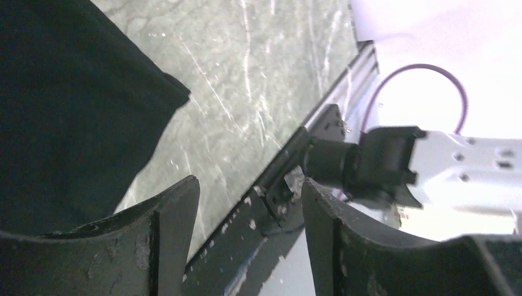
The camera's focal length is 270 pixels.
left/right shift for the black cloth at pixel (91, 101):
Left: 10.7 centimeters.
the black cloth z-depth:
17.6 centimeters.
